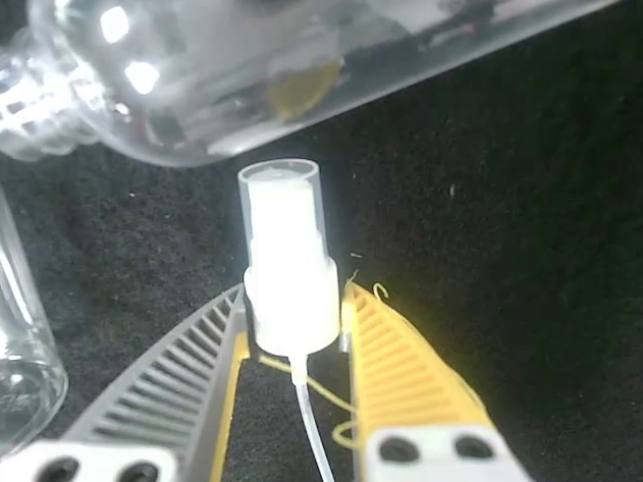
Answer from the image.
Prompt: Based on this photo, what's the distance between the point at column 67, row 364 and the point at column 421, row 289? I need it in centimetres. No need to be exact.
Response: Roughly 11 cm

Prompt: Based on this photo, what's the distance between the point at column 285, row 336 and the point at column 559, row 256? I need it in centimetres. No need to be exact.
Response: Roughly 8 cm

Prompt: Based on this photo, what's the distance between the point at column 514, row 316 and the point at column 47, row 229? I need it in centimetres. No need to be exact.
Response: Roughly 13 cm

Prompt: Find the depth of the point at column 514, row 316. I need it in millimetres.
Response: Roughly 136 mm

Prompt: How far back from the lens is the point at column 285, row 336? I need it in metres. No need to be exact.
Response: Roughly 0.11 m

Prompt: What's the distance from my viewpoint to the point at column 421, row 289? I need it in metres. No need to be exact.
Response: Roughly 0.13 m

